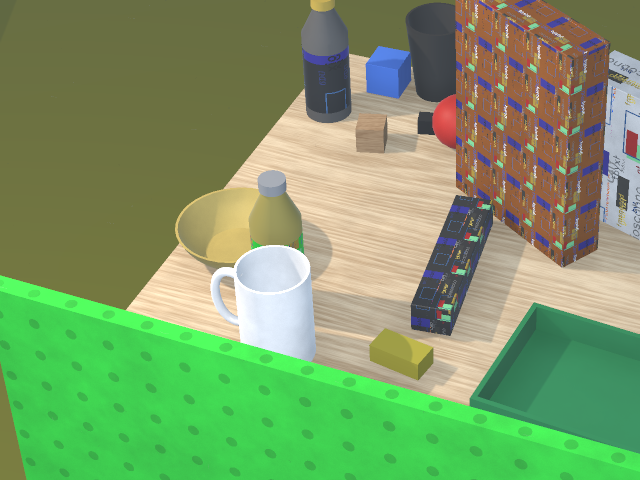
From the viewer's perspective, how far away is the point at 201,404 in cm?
168.0

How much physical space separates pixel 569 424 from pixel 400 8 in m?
2.36

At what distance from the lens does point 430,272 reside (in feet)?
6.39

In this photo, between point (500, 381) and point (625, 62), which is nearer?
point (500, 381)

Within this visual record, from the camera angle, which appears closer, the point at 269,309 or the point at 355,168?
the point at 269,309

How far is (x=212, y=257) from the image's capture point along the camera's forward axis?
203.9cm

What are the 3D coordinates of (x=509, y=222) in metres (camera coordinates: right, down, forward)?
(0.220, -0.020, 2.055)

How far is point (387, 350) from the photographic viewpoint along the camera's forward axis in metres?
1.87

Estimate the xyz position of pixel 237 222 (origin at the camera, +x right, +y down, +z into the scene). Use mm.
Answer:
(-97, -21, 2080)

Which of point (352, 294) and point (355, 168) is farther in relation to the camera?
point (355, 168)

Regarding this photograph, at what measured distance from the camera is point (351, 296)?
1.98 m

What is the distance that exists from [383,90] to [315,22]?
0.527 feet

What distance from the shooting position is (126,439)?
1.76 m

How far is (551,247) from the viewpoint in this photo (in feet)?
6.56

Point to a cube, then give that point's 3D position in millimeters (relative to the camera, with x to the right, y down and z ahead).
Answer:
(371, 133), at (63, -131, 2170)

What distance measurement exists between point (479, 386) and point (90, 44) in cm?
237.0

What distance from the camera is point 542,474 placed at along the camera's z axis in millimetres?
1535

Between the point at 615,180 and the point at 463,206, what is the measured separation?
0.17 metres
